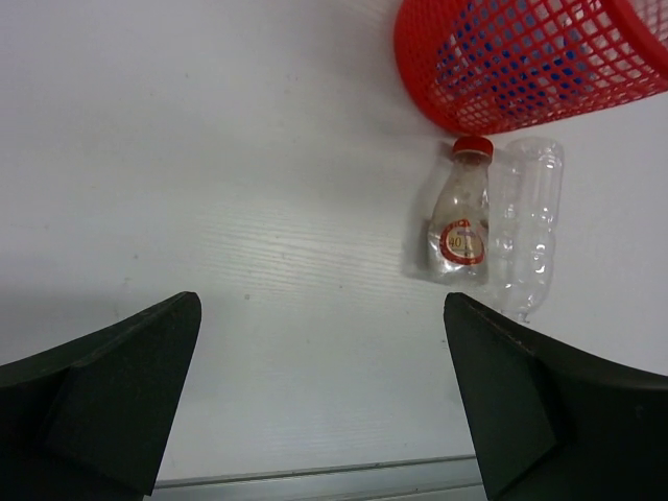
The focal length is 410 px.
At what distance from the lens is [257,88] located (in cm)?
35.2

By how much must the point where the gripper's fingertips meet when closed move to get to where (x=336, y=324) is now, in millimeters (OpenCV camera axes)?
(6, 45, 221)

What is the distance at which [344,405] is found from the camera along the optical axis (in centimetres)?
37.1

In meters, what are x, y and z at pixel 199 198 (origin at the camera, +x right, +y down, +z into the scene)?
(-0.111, -0.047, 0.329)

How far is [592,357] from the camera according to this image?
0.084 metres

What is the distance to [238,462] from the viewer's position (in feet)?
1.090

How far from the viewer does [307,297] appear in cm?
36.1

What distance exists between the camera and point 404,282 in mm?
401

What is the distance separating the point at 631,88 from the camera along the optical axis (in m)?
0.261

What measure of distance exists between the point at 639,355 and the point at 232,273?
542 mm

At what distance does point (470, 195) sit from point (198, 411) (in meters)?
0.310

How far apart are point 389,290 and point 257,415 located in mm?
164

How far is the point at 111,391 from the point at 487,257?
1.217ft

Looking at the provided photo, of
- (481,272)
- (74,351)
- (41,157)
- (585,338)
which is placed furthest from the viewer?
(585,338)

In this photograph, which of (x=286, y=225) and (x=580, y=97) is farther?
(x=286, y=225)

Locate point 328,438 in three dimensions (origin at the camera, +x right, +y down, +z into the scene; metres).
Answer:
(-0.008, 0.163, 0.363)

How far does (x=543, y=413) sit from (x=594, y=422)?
16 millimetres

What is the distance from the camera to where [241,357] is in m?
0.337

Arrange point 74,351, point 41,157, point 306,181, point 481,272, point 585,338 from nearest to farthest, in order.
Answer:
point 74,351
point 41,157
point 306,181
point 481,272
point 585,338

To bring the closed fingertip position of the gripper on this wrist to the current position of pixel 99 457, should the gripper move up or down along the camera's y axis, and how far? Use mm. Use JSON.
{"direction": "down", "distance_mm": 28}

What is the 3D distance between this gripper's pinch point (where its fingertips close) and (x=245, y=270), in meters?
0.204

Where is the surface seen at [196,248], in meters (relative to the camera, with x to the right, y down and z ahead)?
(-0.112, -0.006, 0.327)

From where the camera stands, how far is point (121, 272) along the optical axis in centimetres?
30.5

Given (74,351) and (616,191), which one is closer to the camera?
(74,351)

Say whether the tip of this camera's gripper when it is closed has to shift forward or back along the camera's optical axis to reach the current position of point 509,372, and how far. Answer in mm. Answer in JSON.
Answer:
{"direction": "back", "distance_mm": 56}

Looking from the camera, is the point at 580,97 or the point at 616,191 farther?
the point at 616,191

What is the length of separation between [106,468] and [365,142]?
348mm
